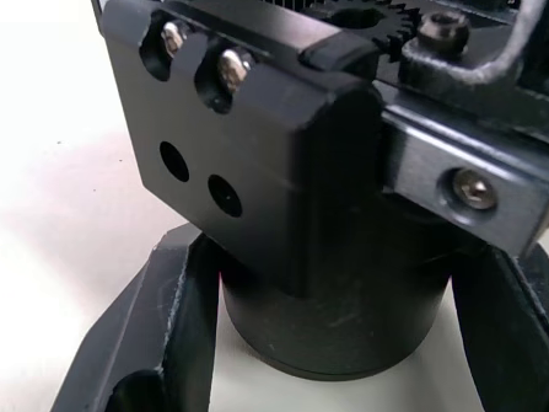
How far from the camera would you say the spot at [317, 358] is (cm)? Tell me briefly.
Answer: Along the camera's viewing axis, the spot at [317, 358] is 8.3 centimetres out.
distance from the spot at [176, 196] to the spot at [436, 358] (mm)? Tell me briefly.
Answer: Going straight from the spot at [176, 196] to the spot at [436, 358] covers 62 millimetres.
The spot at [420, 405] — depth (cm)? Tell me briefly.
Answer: From the viewpoint of this photo, the spot at [420, 405] is 8.9 centimetres away.
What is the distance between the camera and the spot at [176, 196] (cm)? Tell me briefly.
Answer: Looking through the camera, the spot at [176, 196] is about 6.7 centimetres away.
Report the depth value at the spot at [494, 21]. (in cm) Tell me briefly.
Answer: The spot at [494, 21] is at a depth of 6.6 centimetres.
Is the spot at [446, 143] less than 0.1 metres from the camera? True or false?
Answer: true
